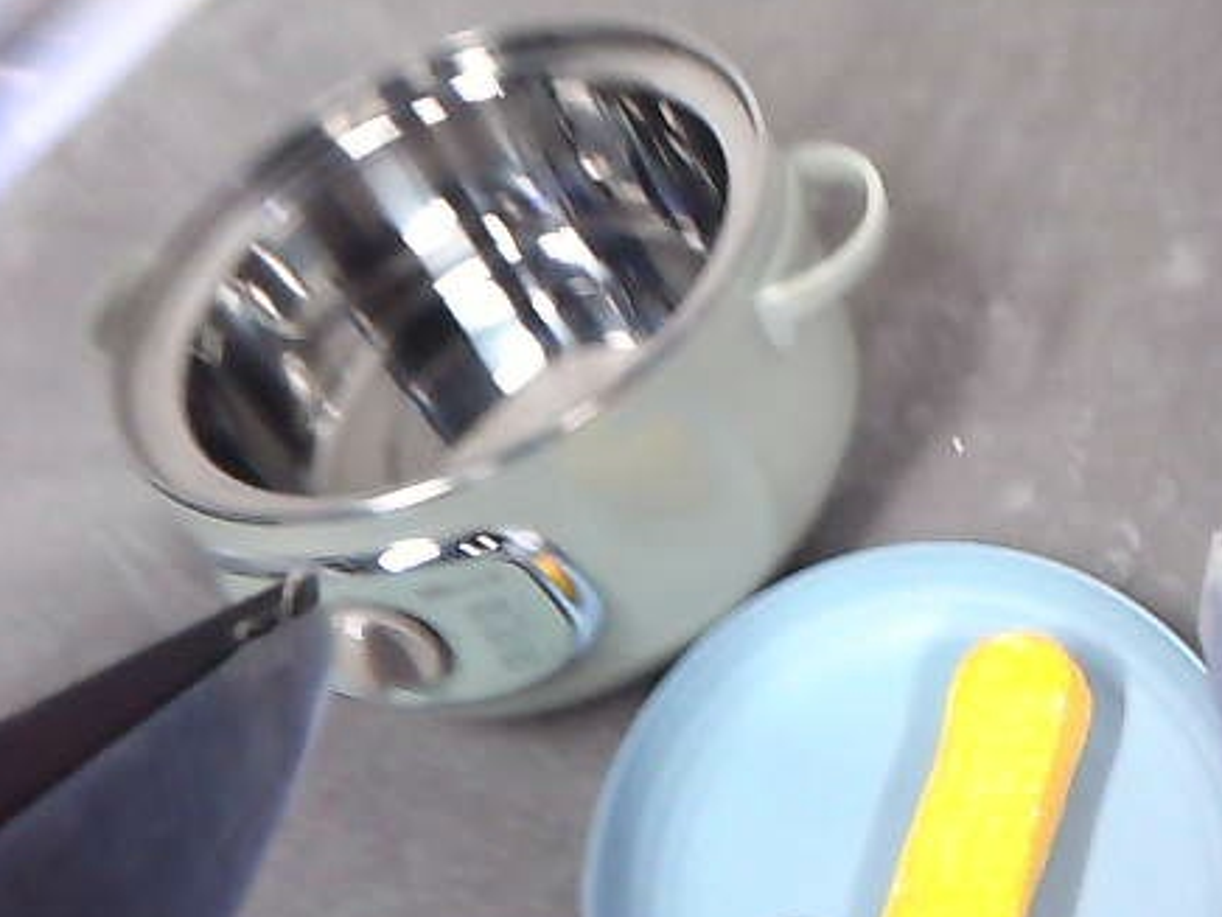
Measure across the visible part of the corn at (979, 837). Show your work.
True span: about 3.9 cm
Edge pixels: (912, 817), (1049, 858)
Span in pixels = sqrt((1049 - 912)^2 + (858 - 817)^2) = 143 px
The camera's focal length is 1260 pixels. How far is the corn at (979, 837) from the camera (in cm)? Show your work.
Depth = focal length * true span / span in pixels = 1260 * 3.9 / 143 = 34.4 cm
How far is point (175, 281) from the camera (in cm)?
46.1
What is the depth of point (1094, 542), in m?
0.436
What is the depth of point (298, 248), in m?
0.487
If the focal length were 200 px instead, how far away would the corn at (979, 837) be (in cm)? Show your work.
Depth = focal length * true span / span in pixels = 200 * 3.9 / 143 = 5.5 cm
